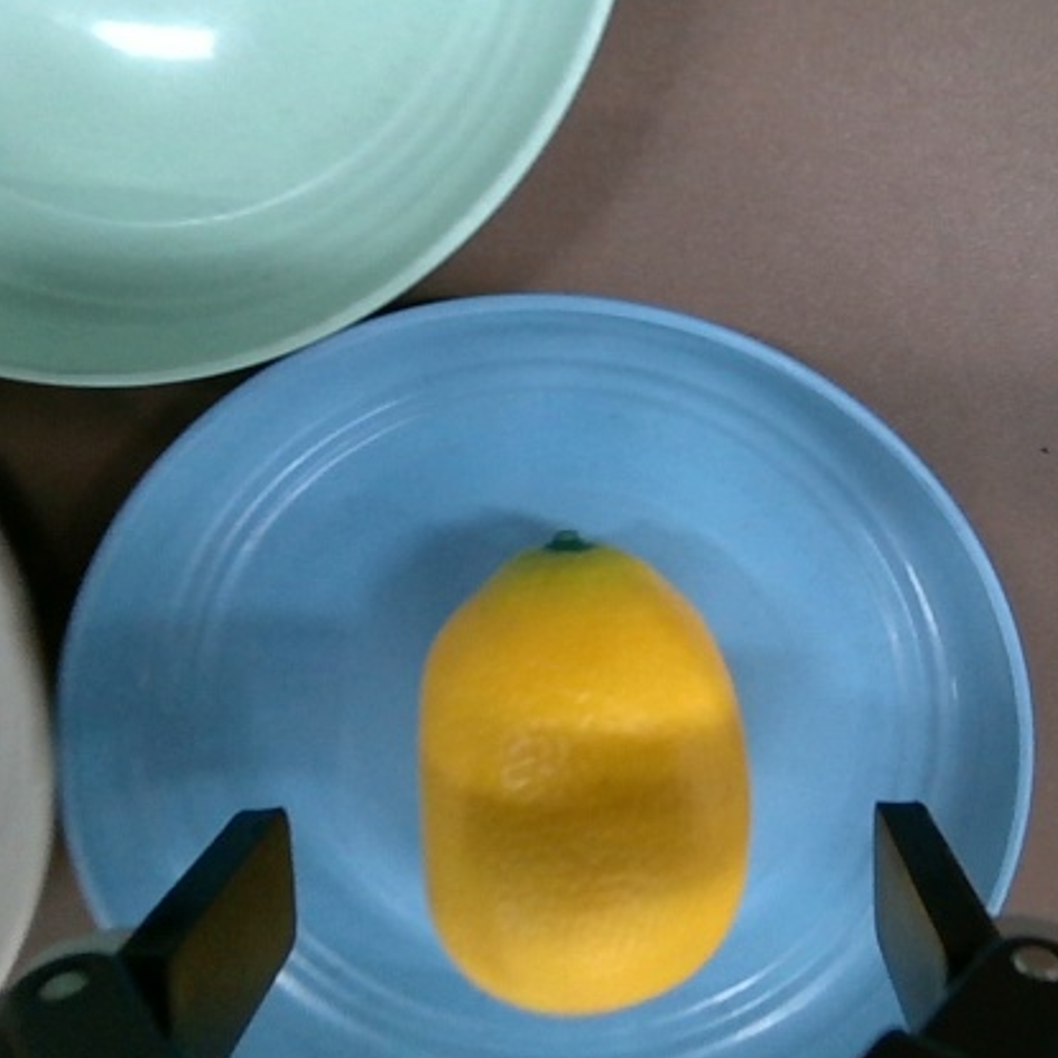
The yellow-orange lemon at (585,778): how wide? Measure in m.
Roughly 0.057 meters.
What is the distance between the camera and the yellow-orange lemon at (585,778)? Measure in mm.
161 millimeters.
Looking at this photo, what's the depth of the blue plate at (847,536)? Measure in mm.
I'd say 204 millimeters.
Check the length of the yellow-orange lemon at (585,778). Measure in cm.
Looks like 8.0 centimeters.
